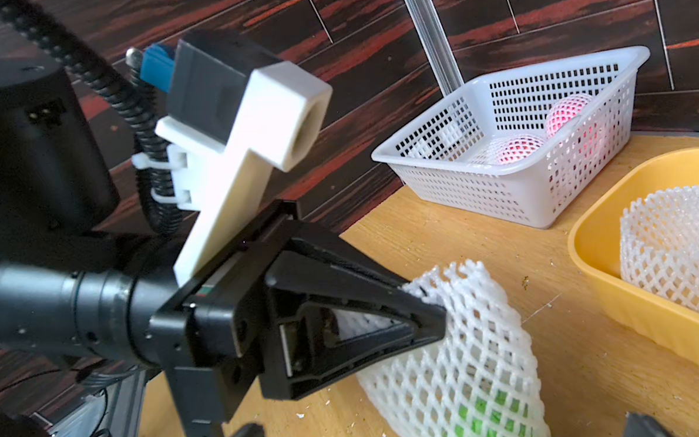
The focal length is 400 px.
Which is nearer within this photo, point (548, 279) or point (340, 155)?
point (548, 279)

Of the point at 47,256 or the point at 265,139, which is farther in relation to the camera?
the point at 47,256

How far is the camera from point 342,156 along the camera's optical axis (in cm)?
81.0

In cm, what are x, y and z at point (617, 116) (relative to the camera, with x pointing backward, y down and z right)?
(-40.7, -11.3, 31.5)

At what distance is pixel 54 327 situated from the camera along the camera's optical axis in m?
0.212

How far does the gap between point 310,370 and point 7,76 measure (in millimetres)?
152

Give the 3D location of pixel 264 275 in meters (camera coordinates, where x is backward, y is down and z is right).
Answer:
(-0.170, 0.021, -0.032)

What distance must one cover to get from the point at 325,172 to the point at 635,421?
74.4 centimetres

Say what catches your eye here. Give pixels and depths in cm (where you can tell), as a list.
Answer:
- table (599, 342): 27.8 cm
- foam net (478, 385)

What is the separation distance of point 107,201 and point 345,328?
0.375ft

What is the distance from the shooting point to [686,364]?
22.5cm

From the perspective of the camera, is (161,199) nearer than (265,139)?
No

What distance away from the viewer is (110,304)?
200 millimetres

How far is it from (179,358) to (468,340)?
0.117m

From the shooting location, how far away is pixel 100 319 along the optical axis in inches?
8.02

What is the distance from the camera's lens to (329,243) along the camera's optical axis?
189mm

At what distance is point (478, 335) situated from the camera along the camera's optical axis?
0.176 meters

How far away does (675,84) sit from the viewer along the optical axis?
1.349ft
